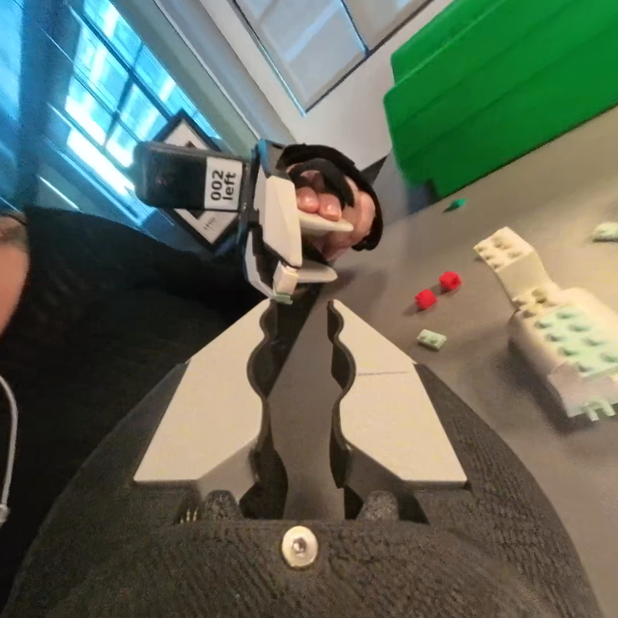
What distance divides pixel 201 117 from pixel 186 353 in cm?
355.4

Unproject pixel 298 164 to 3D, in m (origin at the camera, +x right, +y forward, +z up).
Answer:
(-0.008, 0.210, 0.092)

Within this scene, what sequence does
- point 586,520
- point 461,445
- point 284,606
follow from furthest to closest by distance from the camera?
point 586,520 → point 461,445 → point 284,606

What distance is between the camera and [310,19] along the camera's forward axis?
2.515 m

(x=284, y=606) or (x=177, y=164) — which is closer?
(x=284, y=606)

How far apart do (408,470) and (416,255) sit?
8.81 inches

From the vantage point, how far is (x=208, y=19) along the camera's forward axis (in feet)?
8.686

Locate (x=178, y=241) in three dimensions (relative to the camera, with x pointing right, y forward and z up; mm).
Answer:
(-1339, 3204, 670)

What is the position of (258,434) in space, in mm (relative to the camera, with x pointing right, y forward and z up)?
(-12, 71, -30)

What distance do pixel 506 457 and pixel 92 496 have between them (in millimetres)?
86

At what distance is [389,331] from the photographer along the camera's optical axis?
0.719 feet

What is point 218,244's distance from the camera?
0.974 metres

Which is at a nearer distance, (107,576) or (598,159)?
(107,576)

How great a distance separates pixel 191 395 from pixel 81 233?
1.100ft

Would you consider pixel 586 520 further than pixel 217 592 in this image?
Yes

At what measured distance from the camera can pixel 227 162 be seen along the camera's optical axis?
25.7cm

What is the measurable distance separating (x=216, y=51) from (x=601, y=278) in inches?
132.70

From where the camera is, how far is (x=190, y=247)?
2942mm

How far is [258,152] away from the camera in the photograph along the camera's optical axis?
0.225 metres

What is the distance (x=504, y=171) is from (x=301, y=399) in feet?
0.807

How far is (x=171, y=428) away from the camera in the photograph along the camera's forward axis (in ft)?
0.236

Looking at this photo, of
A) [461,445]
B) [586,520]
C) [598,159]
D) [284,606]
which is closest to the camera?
[284,606]

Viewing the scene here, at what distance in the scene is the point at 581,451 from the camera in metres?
0.111
